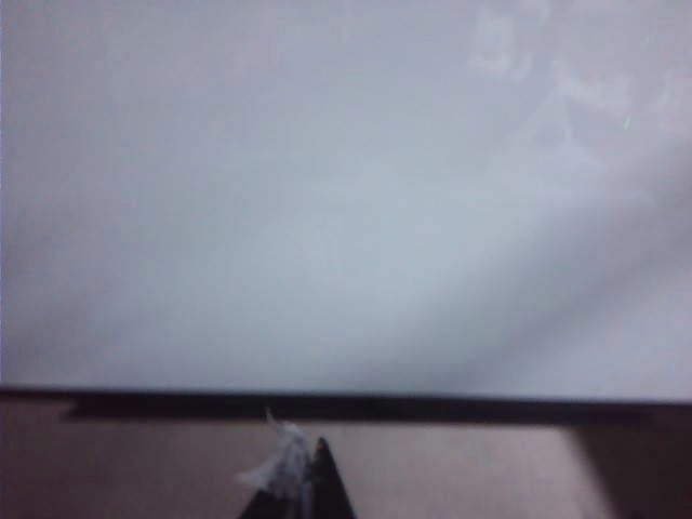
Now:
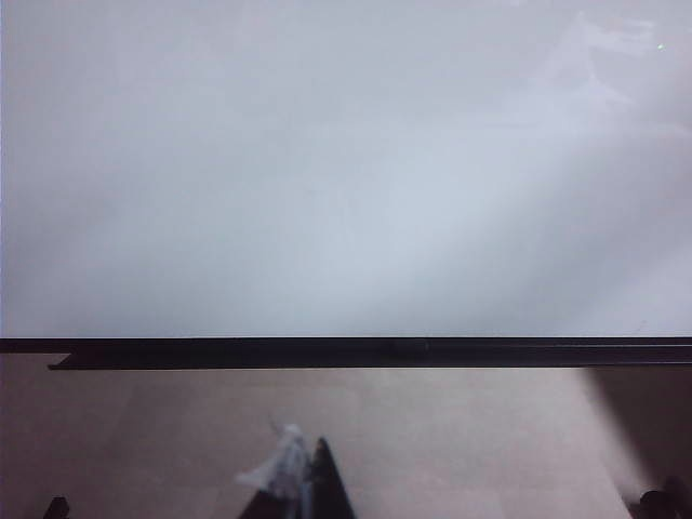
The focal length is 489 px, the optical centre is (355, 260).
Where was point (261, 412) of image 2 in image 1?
[245, 439]
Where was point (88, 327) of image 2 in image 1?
[93, 377]
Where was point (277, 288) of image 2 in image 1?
[269, 347]
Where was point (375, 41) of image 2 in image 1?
[364, 148]
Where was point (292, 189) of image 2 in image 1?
[287, 264]
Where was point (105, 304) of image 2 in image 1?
[110, 357]
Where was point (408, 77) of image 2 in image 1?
[391, 177]
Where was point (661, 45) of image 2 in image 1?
[610, 159]
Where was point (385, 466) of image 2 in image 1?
[365, 497]
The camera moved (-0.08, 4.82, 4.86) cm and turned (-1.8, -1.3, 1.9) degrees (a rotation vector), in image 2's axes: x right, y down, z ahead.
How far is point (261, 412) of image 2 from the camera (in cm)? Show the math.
Same point in image 1: (245, 439)
Lens distortion: small
With the camera's turn undone = (245, 439) rotated by (1.8, 1.3, -1.9) degrees = (263, 424)
Shift in y = 424 - 412 = 12 px
Pixels from centre = 424 - 260 = 164 px
Depth = (focal length * move down - pixels from centre * move ahead) / shift = (489 * 4.82 - 164 * 4.86) / 12 = (2356.98 - 797.04) / 12 = 1559.94 / 12 = 130.0 cm
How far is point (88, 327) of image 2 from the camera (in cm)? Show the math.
Same point in image 1: (93, 377)
Lens distortion: small
With the camera's turn undone = (93, 377) rotated by (1.8, 1.3, -1.9) degrees = (113, 368)
Shift in y = 368 - 327 = 41 px
Pixels from centre = 368 - 260 = 108 px
Depth = (focal length * move down - pixels from centre * move ahead) / shift = (489 * 4.82 - 108 * 4.86) / 41 = (2356.98 - 524.88) / 41 = 1832.1 / 41 = 44.7 cm
